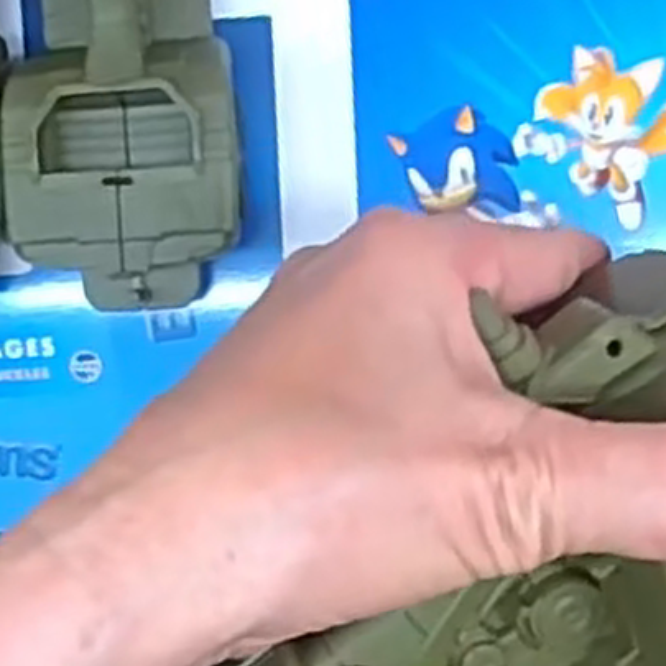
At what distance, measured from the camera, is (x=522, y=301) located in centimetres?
24.6

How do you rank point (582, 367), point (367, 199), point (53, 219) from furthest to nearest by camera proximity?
point (367, 199) > point (53, 219) > point (582, 367)

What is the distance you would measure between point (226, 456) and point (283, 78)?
0.31m

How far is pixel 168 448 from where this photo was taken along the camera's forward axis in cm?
19.4

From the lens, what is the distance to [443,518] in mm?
197

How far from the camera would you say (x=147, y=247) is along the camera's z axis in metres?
0.41

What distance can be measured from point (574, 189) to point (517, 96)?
0.04m

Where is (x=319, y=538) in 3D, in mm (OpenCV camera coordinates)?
(-2, 31, 190)

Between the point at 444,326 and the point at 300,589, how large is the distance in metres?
0.05

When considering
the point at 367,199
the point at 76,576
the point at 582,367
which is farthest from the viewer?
the point at 367,199

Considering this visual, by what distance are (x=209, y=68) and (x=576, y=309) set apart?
0.21 m

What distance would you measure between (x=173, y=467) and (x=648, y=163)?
32.8cm

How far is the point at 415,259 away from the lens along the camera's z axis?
0.724ft

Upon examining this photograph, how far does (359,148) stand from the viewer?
1.565 feet

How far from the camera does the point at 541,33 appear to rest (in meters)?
0.47

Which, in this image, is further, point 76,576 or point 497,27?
point 497,27

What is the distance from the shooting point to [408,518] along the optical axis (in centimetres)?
19.4

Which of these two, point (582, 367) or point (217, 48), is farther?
point (217, 48)

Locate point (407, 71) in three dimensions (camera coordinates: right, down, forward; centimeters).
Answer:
(2.7, -9.7, 47.5)

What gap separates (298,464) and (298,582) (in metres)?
0.02

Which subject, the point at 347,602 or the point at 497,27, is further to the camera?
the point at 497,27

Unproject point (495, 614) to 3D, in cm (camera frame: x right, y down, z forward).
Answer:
(3.1, 5.5, 24.5)

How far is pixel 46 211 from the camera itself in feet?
1.36
